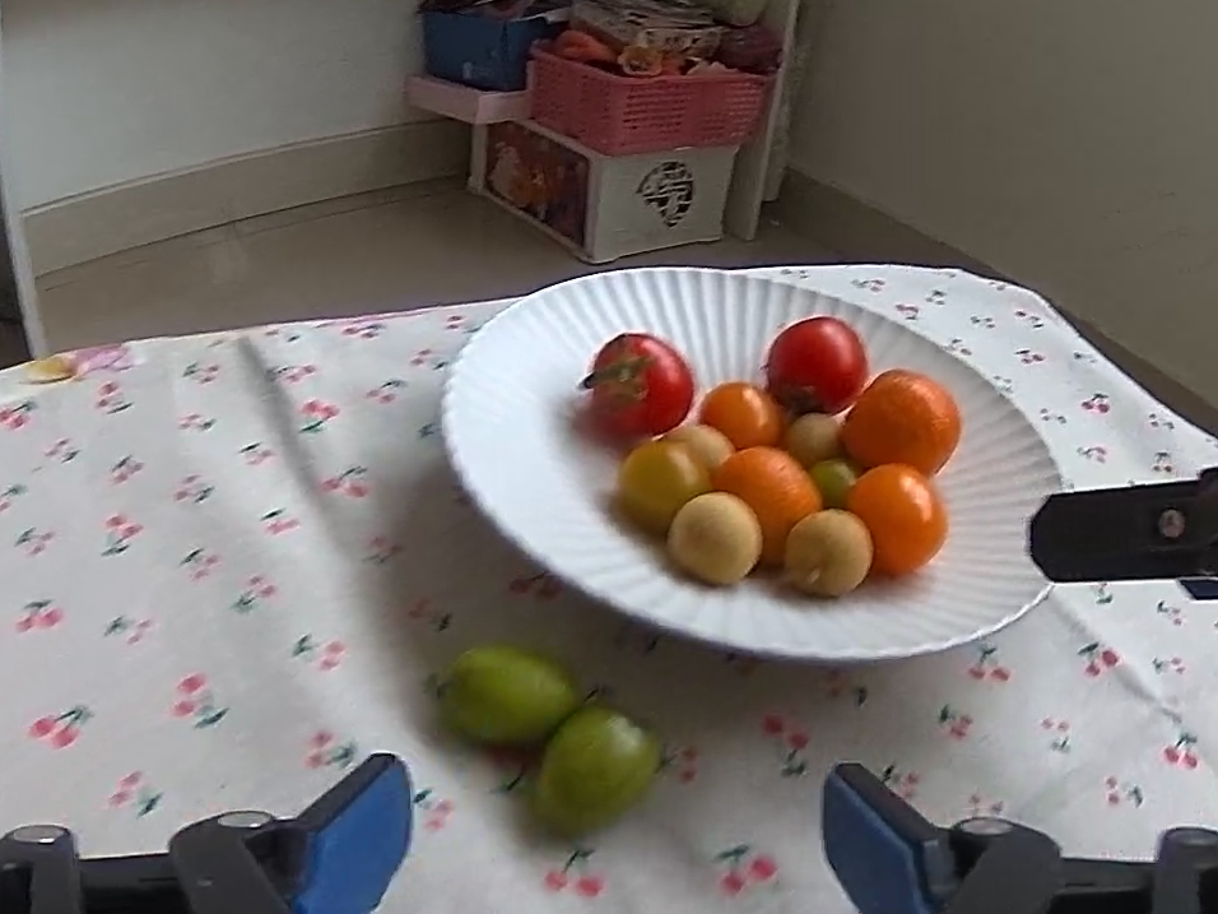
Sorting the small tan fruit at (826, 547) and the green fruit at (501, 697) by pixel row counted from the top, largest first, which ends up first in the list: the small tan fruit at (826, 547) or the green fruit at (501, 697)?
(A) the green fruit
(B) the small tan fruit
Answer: A
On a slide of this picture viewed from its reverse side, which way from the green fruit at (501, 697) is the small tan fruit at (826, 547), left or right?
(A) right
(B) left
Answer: B
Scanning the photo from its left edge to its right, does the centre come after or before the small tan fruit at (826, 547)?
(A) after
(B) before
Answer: B
